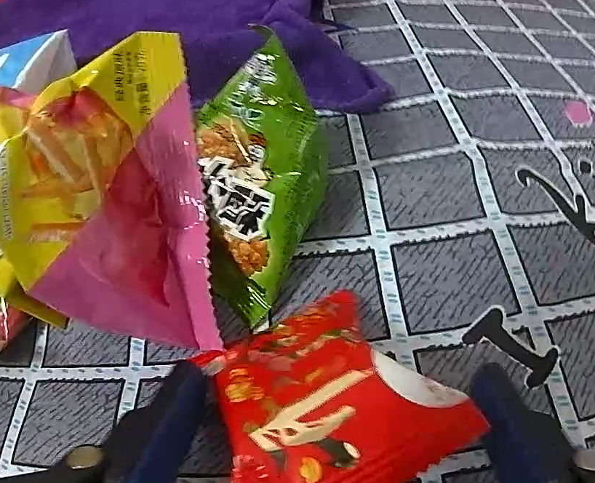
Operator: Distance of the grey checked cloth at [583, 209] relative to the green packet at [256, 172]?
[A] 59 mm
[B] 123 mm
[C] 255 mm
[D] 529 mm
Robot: B
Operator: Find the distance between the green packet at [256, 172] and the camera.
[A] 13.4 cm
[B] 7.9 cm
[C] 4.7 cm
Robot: A
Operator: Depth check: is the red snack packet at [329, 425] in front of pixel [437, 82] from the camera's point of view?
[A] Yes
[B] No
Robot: A
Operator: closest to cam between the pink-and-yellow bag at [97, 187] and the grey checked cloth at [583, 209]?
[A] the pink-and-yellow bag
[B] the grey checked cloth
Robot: A
